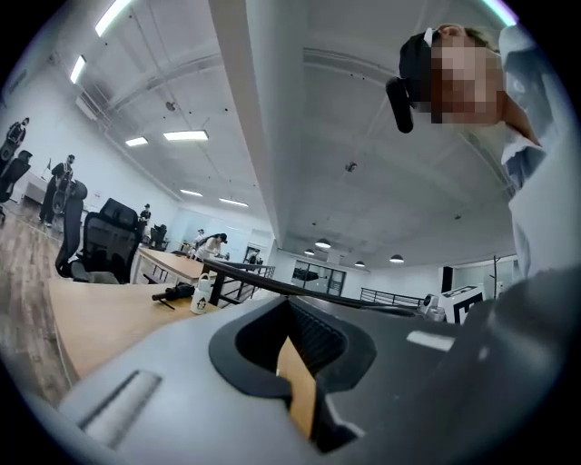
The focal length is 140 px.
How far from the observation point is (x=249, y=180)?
4.45 m

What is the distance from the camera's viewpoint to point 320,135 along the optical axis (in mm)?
2349

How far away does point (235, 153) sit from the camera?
3.32m

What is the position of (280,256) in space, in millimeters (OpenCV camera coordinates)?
(-199, 1441, 6552)

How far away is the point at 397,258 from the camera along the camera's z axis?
12.915ft

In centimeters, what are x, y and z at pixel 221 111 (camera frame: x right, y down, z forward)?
(-131.6, -239.2, 215.7)

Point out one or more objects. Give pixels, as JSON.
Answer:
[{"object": "table", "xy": [101, 317]}]

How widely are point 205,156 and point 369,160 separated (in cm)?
444.4

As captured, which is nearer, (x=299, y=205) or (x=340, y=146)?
(x=340, y=146)

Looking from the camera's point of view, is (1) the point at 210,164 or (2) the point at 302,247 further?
(2) the point at 302,247

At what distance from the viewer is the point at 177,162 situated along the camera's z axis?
4.02 meters

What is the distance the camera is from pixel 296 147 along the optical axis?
264.6cm

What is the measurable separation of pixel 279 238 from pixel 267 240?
758 mm

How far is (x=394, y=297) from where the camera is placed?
3.97 meters

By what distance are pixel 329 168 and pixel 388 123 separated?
5.378 ft

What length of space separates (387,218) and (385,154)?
104.38 inches

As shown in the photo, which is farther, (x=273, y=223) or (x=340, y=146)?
(x=273, y=223)

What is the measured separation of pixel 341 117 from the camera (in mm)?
1877
